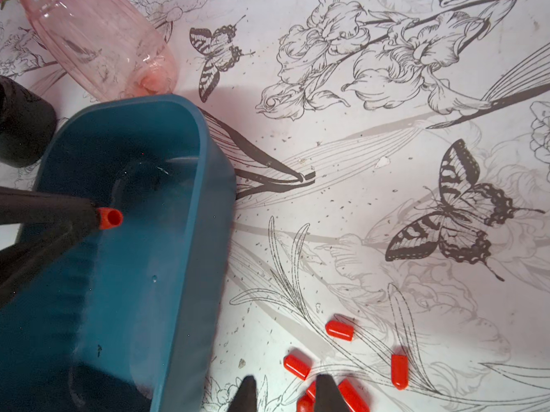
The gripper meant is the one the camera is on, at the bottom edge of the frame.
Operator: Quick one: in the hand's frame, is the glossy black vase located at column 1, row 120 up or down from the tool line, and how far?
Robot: 56 mm up.
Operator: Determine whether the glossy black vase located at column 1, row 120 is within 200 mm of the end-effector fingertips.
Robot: No.
